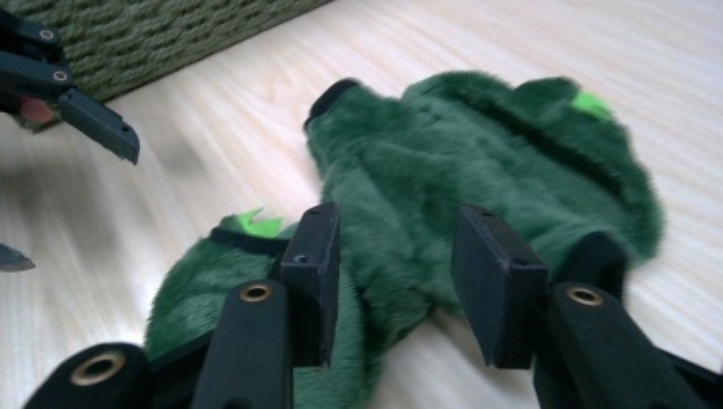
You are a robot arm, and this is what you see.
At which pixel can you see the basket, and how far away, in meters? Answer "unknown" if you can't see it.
161,33, 0.28 meters
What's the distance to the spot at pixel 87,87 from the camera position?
0.27 meters
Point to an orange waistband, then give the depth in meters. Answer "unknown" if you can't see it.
unknown
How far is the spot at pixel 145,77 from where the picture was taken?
0.29 meters
